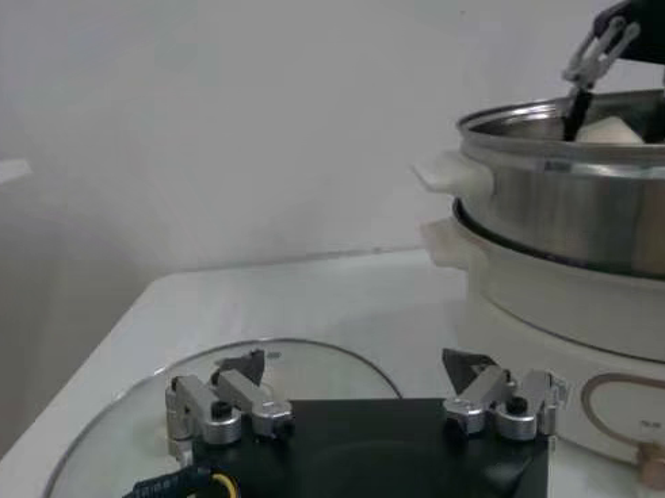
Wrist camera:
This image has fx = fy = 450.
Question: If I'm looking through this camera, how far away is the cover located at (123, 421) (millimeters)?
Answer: 379 mm

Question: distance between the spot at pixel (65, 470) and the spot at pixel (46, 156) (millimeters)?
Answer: 485 mm

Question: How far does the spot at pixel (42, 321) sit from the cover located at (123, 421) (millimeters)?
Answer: 475 mm

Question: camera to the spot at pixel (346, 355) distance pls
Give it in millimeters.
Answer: 431 mm

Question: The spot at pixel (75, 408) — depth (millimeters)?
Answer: 413 mm

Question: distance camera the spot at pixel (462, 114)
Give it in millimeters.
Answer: 628 mm

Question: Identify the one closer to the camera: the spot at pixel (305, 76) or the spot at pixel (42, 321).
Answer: the spot at pixel (305, 76)

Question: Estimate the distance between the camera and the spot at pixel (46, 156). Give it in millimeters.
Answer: 643 mm

